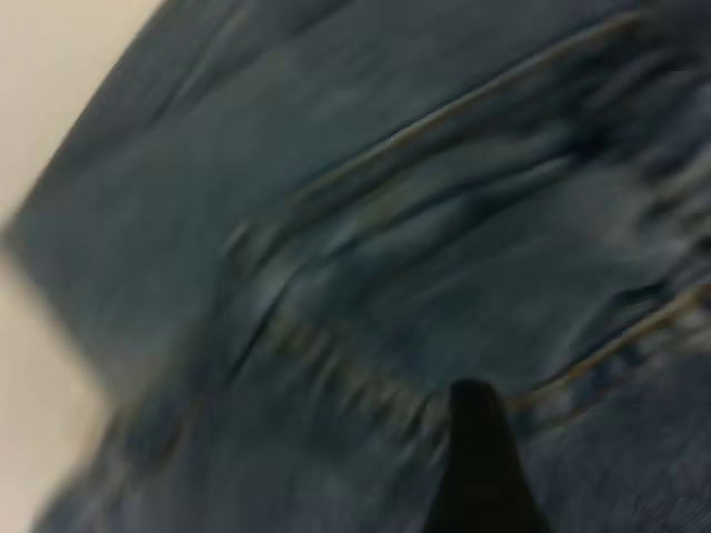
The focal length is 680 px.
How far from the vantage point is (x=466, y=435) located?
0.341ft

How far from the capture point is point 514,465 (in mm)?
95

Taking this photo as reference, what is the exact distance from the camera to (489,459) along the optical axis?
97 millimetres

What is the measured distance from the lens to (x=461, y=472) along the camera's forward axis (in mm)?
94
